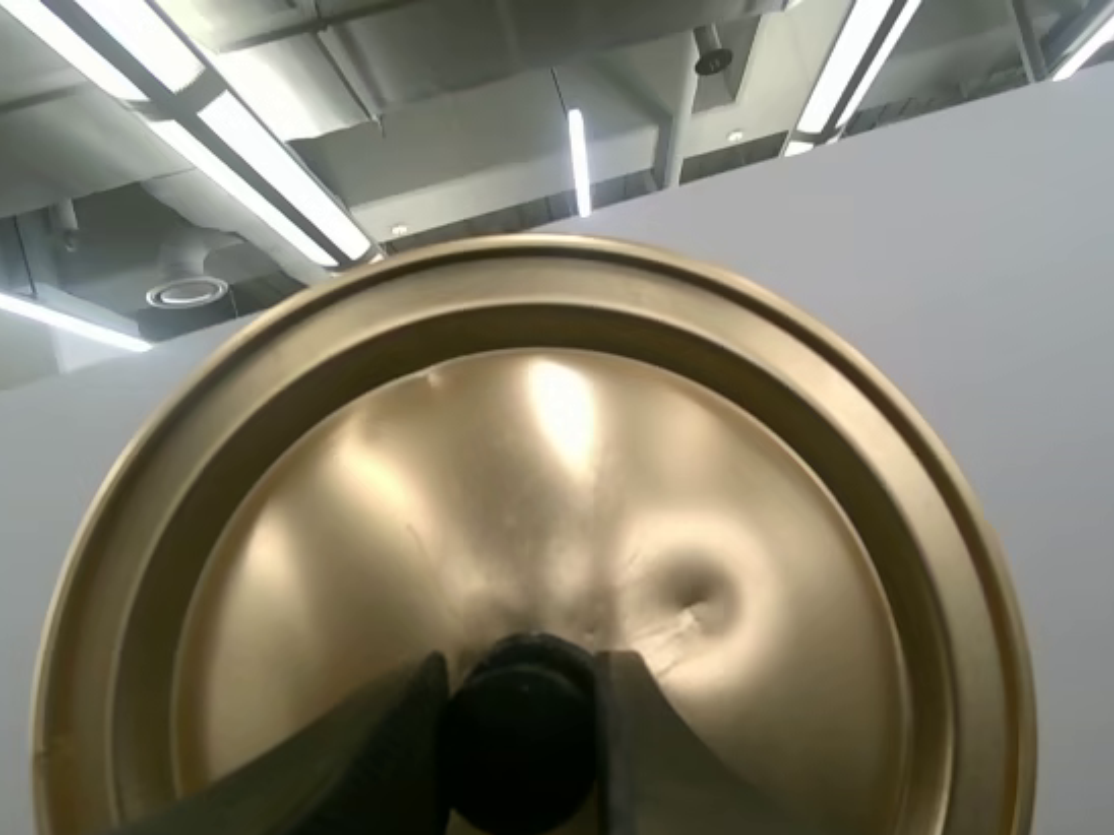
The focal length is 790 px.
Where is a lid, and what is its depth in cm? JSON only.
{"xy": [590, 441], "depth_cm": 14.4}
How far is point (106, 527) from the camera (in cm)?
13.6
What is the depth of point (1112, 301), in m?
0.40
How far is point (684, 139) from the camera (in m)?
2.78
